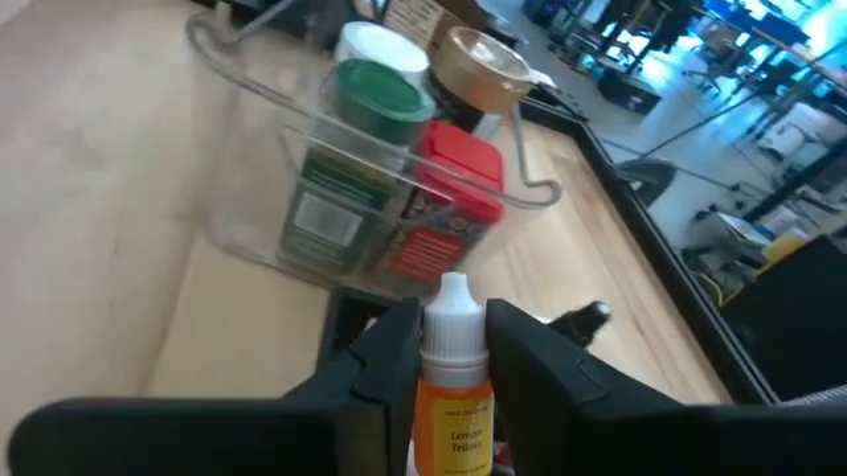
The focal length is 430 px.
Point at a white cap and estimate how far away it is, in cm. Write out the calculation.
Location: (454, 351)
Edges: (454, 273), (454, 388)
Size in the image = 388 - 273 = 115 px
True size: about 2.7 cm
Distance from the camera = focal length * true size / size in the image = 430 * 2.7 / 115 = 10.1 cm
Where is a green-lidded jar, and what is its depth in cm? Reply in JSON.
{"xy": [351, 196], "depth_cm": 19.4}
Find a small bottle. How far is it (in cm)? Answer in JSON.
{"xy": [454, 403], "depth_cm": 9.7}
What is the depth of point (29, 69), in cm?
25.4
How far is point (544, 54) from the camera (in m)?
4.020
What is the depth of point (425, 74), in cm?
21.0
